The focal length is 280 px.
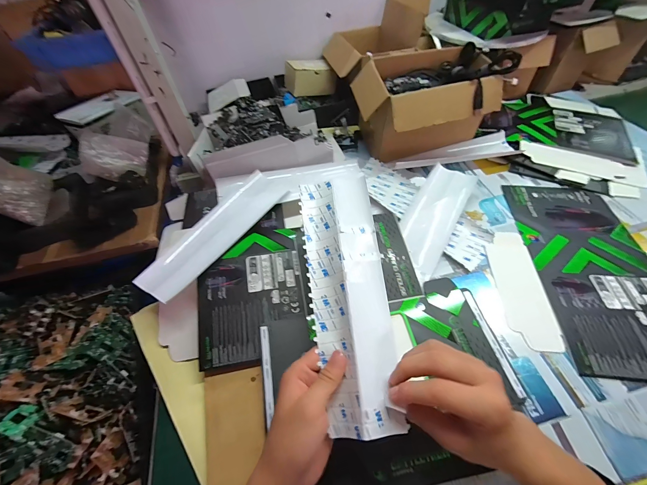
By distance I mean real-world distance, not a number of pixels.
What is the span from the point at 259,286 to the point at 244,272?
3.2cm

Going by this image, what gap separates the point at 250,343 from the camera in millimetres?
395

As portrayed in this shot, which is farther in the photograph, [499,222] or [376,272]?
[499,222]

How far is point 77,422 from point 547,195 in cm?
90.4

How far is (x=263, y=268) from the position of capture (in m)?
0.43

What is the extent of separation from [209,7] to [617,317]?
1010mm

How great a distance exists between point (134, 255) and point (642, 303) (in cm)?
87.6

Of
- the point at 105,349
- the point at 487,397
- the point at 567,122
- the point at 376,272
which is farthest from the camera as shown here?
the point at 567,122

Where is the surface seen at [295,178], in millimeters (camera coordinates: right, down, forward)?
(-55, -125, 548)

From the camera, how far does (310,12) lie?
739mm

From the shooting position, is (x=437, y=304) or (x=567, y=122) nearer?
(x=437, y=304)

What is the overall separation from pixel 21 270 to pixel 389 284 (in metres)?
0.68

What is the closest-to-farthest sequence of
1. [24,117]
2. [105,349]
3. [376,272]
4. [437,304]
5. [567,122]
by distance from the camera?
[376,272]
[437,304]
[105,349]
[567,122]
[24,117]

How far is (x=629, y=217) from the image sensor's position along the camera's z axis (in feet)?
1.69

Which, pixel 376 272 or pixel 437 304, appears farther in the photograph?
pixel 437 304

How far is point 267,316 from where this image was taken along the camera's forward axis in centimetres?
40.9

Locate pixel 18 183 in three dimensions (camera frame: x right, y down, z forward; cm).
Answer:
(-57.6, -11.2, 53.0)

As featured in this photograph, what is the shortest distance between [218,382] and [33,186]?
1.790 ft

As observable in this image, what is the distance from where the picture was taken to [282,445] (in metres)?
0.24

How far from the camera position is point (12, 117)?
2.588ft

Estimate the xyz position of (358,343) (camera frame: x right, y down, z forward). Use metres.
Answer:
(0.034, 0.099, 0.274)

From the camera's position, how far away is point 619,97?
828 mm

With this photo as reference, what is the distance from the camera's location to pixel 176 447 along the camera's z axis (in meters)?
0.36
